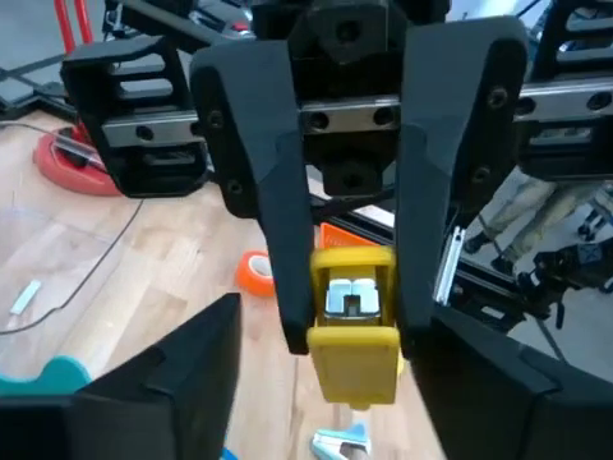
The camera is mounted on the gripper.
Prompt: How far off is the spot at <23, 229> from whoever took this picture?
[1] 444 mm
[2] 269 mm
Response: 1

Prompt: Please report the distance between the lens and the spot at <253, 431>.
[1] 191 mm
[2] 48 mm
[3] 380 mm
[4] 96 mm
Response: 3

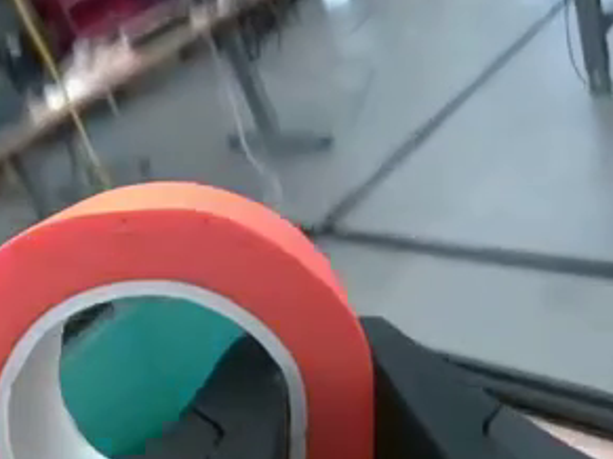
Prompt: How far off is the spot at <308, 432> from whoever took this picture?
[1] 92 mm
[2] 173 mm
[3] 49 mm
Response: 1

Prompt: Please report the distance between the lens and the spot at <38, 411>.
[1] 52 mm
[2] 107 mm
[3] 220 mm
[4] 26 mm
Response: 2

